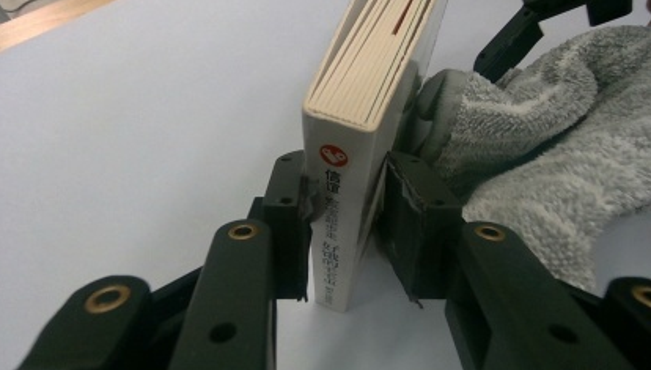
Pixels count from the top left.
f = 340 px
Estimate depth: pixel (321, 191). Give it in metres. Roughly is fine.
Its depth is about 0.09 metres.
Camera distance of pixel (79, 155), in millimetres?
228 millimetres or so.
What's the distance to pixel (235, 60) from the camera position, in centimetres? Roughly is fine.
It's about 29 centimetres away.
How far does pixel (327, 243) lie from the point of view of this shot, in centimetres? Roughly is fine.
I'd estimate 11 centimetres.
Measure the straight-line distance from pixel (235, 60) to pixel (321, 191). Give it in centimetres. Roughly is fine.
23 centimetres or so.
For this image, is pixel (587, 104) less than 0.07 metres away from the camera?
no
